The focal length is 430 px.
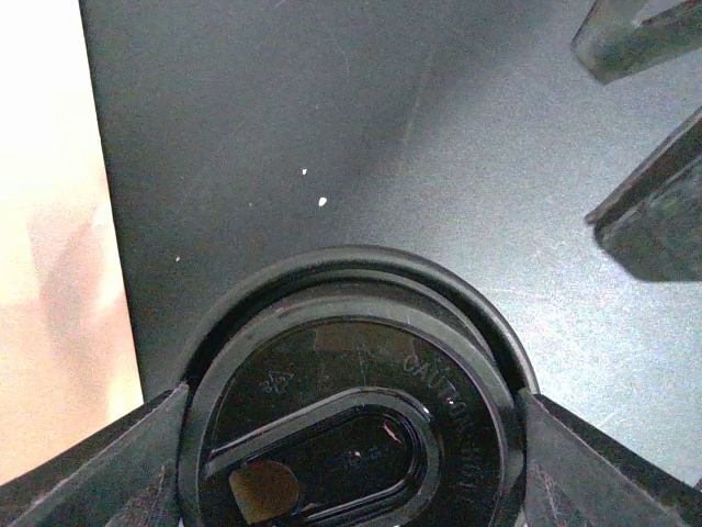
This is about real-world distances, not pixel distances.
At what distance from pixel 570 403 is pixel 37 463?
230 millimetres

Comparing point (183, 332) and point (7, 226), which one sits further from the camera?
point (183, 332)

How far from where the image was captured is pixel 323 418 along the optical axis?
0.087 m

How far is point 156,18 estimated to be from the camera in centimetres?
21.8

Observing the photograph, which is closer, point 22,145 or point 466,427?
point 466,427

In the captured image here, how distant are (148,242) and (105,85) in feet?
0.278

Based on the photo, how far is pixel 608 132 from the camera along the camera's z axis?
7.98 inches

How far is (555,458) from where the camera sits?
0.074 m

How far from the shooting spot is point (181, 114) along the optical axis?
0.716 ft

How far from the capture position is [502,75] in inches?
8.11

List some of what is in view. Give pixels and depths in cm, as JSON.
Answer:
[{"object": "round black lid", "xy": [351, 417], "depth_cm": 8.8}]

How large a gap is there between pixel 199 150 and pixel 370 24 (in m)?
0.106

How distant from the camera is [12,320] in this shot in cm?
15.8

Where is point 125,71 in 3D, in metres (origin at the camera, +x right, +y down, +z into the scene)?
(-0.117, -0.101, 0.220)

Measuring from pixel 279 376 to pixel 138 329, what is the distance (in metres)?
0.167

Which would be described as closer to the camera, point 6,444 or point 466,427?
point 466,427

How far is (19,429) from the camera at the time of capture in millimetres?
156

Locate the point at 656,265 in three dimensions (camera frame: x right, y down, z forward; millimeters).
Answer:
(53, 0, 73)
